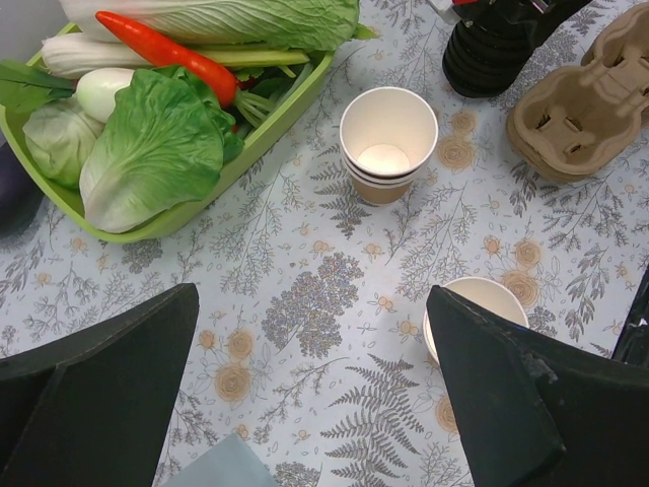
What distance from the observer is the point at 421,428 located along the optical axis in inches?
15.94

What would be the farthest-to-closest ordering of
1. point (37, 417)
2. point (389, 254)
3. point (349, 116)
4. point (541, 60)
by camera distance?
point (541, 60) → point (389, 254) → point (349, 116) → point (37, 417)

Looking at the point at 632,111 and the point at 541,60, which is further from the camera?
the point at 541,60

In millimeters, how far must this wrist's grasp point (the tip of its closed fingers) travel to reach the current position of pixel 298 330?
301

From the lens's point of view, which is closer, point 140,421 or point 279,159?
point 140,421

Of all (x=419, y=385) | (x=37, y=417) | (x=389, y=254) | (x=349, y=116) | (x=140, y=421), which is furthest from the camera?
(x=389, y=254)

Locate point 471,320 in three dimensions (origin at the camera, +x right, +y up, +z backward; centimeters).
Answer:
(4.3, -2.0, -11.0)

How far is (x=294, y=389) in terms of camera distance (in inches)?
16.77

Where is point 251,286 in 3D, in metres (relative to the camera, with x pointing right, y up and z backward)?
(-0.074, -0.045, -0.457)

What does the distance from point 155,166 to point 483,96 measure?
0.374 metres

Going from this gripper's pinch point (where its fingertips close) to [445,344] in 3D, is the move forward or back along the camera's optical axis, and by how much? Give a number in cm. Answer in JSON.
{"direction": "back", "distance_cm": 1.8}

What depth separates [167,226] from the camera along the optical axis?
1.369 feet

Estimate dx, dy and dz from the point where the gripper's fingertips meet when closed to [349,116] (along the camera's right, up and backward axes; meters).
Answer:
(0.032, 0.139, -0.219)

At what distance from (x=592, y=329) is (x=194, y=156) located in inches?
16.98

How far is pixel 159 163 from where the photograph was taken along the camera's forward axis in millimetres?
344

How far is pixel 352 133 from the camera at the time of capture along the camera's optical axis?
15.36 inches

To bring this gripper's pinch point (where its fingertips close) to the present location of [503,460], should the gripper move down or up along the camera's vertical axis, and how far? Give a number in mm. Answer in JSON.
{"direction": "down", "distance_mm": 31}

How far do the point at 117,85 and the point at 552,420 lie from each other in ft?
1.449

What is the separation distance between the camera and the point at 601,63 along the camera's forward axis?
0.410 metres

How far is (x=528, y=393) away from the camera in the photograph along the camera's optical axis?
0.264ft

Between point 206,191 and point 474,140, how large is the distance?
0.318 meters

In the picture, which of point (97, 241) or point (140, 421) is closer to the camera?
point (140, 421)

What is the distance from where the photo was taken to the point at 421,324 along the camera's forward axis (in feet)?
1.405

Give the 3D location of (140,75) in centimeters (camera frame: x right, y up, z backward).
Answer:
(-15.2, 14.8, -34.1)

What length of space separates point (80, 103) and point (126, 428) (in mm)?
405

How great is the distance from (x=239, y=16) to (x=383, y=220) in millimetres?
258

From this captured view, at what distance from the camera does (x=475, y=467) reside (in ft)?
0.353
